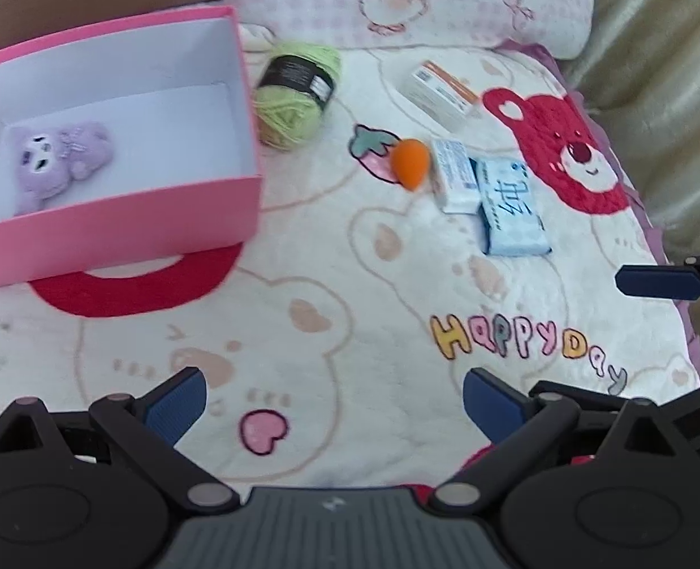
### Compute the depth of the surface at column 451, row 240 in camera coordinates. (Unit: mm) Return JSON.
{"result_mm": 414}

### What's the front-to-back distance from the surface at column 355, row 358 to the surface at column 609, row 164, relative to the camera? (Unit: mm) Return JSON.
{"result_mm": 172}

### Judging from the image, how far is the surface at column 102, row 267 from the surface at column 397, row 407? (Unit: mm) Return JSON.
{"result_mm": 282}

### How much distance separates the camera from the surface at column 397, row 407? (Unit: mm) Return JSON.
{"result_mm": 342}

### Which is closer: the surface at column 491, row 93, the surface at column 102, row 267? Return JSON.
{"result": "surface at column 102, row 267"}

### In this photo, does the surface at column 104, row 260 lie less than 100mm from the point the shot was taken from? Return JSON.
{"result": false}

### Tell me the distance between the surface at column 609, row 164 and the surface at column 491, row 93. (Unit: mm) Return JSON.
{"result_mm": 208}

